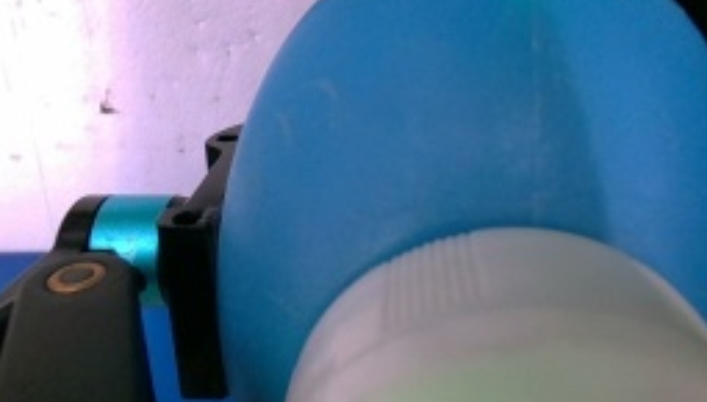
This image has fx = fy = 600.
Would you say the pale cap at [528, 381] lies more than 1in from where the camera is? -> Yes.
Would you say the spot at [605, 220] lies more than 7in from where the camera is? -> No.
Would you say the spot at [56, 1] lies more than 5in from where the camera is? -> Yes.
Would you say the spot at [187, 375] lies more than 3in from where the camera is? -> Yes.
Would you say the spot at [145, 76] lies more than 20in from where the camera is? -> No.
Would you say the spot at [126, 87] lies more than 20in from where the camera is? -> No.
